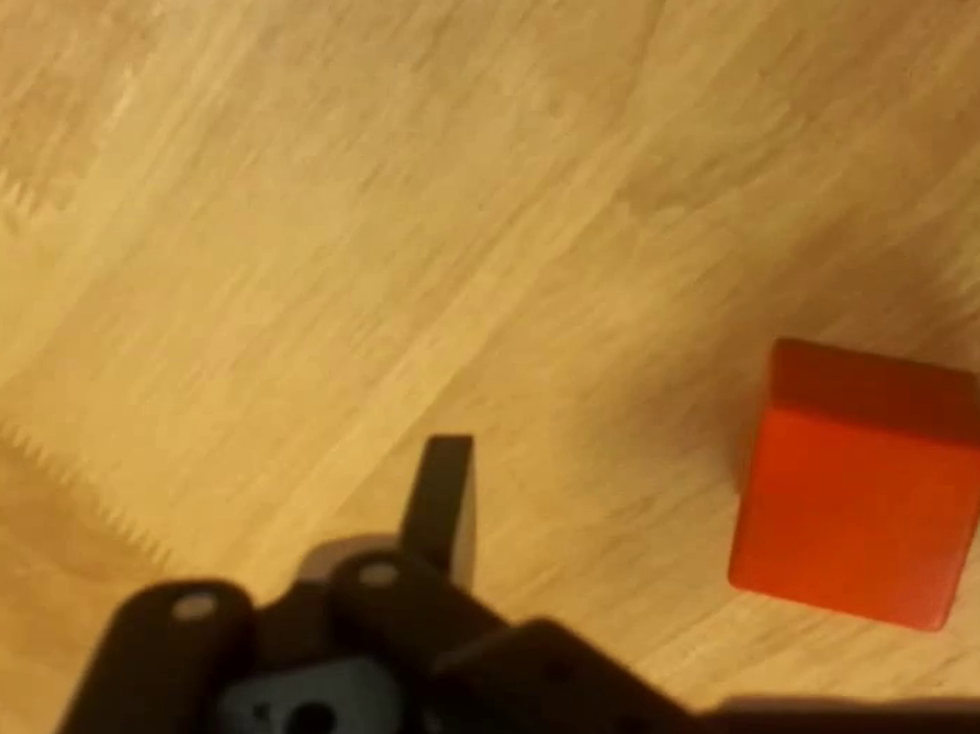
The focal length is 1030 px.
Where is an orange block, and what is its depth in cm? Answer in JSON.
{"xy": [866, 502], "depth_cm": 15.1}
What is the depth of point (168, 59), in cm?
18.3
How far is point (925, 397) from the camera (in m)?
0.158
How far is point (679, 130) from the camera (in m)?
0.166
